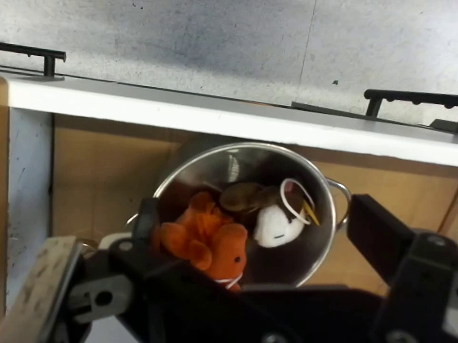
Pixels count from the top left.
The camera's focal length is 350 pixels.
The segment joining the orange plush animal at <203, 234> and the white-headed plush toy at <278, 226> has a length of 5 centimeters.
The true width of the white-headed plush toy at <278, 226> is 3 centimeters.
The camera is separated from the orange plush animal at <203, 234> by 24 centimeters.
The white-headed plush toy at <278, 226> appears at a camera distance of 24 centimeters.
